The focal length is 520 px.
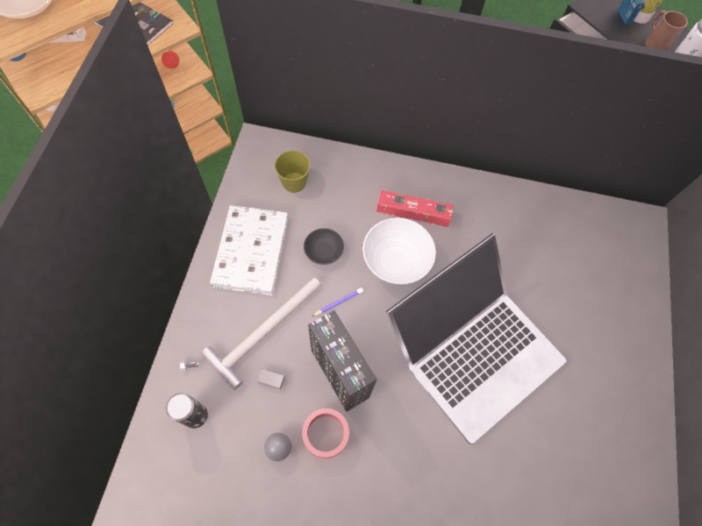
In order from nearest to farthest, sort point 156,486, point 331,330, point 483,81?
point 331,330 → point 156,486 → point 483,81

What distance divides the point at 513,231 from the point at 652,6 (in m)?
1.08

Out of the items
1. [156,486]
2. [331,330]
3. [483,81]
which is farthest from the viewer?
[483,81]

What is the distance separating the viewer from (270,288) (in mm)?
1217

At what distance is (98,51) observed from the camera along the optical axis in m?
1.08

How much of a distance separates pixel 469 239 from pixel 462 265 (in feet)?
0.70

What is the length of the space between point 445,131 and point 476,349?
0.55m

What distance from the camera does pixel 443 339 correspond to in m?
1.18

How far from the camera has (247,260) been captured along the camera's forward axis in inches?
48.94

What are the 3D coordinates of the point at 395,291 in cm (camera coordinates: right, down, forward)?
(10.7, 6.9, 125.3)

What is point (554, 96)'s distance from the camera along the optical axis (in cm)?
115.1

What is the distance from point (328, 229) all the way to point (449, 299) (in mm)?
347

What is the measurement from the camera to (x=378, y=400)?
114.8 centimetres

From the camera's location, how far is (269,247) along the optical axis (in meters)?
1.26

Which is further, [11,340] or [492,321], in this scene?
[492,321]

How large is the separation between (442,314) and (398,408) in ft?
0.75

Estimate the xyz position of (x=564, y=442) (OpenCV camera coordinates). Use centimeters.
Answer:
(46.2, 38.8, 112.6)

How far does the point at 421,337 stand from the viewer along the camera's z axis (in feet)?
3.75

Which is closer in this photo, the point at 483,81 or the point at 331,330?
the point at 331,330

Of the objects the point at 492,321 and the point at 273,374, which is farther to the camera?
the point at 492,321

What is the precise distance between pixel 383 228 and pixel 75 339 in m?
0.77

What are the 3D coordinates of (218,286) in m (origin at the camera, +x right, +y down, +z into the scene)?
(-0.315, 0.055, 1.234)

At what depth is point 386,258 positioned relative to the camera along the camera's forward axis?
4.210 ft
